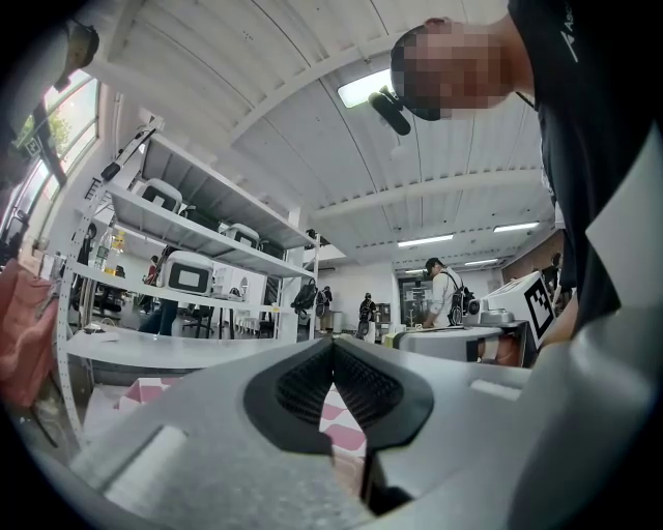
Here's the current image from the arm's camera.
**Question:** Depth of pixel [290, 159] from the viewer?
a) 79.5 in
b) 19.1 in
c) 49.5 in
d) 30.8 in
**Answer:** a

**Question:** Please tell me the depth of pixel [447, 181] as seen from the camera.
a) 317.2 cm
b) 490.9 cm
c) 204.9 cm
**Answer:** c

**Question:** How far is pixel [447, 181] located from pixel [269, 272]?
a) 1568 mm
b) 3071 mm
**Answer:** b

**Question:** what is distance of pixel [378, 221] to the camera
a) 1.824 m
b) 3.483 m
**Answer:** b

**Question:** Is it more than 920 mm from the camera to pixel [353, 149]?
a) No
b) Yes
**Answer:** b

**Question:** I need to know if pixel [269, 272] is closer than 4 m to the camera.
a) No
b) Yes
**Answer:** b

